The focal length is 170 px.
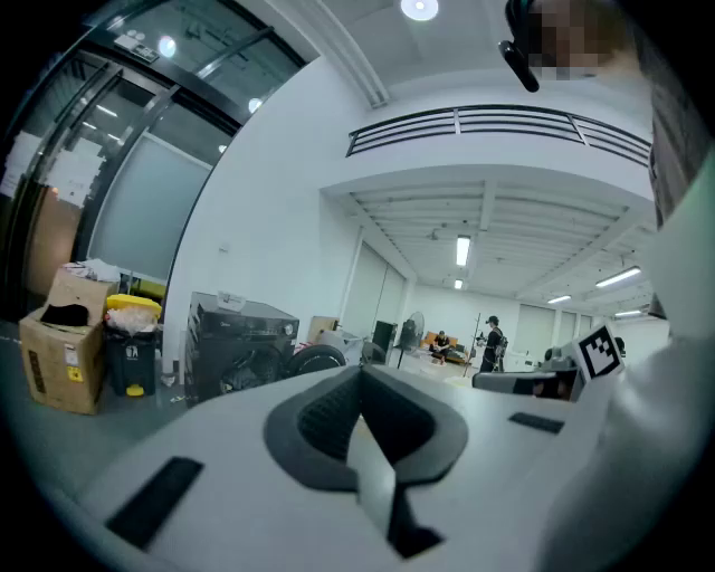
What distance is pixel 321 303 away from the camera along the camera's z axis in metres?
2.438

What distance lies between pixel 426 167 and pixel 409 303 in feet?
17.047

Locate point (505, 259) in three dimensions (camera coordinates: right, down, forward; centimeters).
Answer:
(301.1, -50.9, 278.3)

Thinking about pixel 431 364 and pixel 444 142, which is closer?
pixel 444 142

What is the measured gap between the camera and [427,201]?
210.6 centimetres

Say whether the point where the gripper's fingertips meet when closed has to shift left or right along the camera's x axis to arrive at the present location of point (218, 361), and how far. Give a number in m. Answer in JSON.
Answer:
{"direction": "left", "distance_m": 0.684}

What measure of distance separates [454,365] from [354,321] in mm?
3399

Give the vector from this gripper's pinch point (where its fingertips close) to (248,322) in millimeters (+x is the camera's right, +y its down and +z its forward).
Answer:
(-567, 139, 651)

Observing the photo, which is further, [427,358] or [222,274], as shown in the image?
[427,358]

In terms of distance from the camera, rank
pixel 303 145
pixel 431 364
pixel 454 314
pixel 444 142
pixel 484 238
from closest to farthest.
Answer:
1. pixel 444 142
2. pixel 303 145
3. pixel 484 238
4. pixel 431 364
5. pixel 454 314

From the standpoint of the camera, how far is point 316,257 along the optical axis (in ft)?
7.256

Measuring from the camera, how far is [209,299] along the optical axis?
757mm

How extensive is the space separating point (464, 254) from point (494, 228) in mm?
640

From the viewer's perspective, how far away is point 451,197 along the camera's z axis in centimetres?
184.3

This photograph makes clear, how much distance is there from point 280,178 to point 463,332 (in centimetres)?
638.0

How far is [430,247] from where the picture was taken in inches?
138.05

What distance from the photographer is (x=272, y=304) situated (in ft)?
5.844

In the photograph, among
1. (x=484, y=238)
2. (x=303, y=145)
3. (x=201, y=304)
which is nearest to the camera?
(x=201, y=304)

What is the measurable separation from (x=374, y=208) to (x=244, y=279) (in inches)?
87.15

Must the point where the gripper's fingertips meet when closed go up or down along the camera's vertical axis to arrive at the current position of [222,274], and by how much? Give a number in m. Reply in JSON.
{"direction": "up", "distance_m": 0.148}

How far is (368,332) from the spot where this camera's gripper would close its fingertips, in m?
4.208

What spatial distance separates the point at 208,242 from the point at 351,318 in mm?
2735

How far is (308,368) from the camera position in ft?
3.336

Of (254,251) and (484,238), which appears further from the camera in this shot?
(484,238)

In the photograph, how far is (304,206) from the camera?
1.882 metres

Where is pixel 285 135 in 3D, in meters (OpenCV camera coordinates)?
(-0.808, -1.659, 1.422)

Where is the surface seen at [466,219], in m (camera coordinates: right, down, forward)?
(1.604, -0.967, 2.158)
